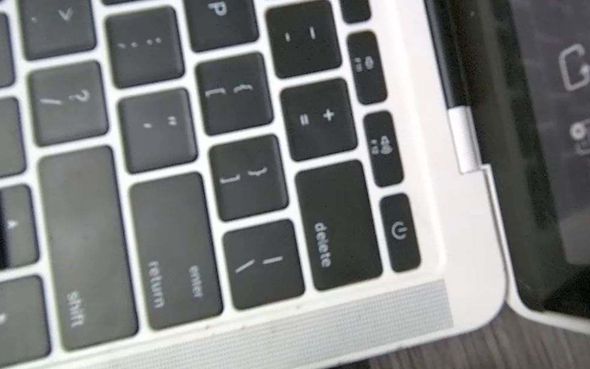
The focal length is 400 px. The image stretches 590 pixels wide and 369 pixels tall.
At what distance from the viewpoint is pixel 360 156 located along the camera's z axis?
0.314 ft

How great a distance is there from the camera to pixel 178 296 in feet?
0.32

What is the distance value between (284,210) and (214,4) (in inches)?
1.91

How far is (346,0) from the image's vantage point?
0.10m

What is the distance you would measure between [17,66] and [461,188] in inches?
4.15

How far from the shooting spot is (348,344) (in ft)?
0.31

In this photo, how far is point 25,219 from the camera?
3.98 inches

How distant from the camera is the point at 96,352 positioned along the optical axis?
0.10 m

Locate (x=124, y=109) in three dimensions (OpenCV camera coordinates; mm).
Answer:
(-38, -16, 100)

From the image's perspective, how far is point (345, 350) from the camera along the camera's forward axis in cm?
9.4

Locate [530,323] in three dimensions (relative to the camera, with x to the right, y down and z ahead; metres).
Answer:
(0.061, 0.034, 0.095)

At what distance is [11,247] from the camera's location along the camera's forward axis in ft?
0.33

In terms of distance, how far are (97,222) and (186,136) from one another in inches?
1.03

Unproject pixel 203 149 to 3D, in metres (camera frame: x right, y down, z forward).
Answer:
(-0.020, -0.008, 0.099)

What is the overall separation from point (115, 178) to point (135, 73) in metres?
0.02

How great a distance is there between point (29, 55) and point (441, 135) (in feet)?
0.32

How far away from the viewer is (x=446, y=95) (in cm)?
9.2

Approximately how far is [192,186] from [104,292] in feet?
0.09
